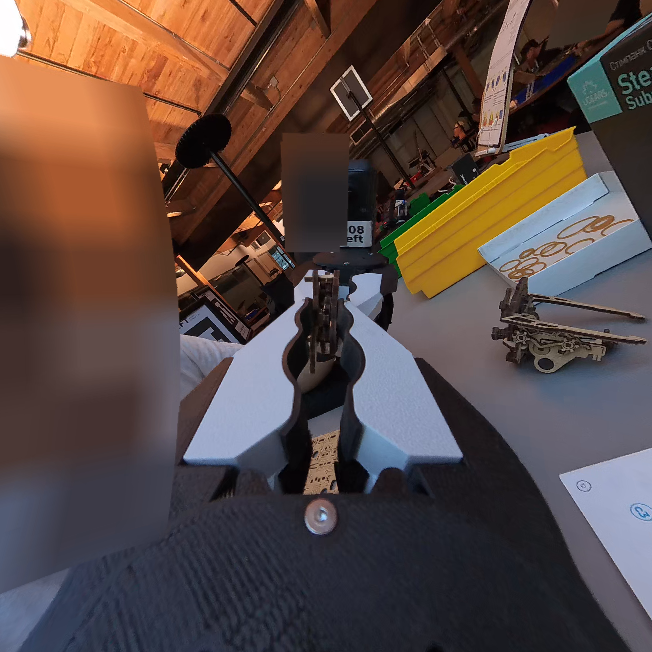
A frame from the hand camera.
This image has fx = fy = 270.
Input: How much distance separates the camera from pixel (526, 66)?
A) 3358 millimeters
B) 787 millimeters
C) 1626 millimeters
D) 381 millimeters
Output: A
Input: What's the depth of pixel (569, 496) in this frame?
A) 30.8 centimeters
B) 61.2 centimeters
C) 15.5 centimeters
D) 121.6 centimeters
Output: C
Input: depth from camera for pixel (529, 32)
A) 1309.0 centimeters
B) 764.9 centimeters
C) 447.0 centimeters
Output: C
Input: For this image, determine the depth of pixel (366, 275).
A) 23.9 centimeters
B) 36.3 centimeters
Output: A
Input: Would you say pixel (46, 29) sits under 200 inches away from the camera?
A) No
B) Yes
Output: B
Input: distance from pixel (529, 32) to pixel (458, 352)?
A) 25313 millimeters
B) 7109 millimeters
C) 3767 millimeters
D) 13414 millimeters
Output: B
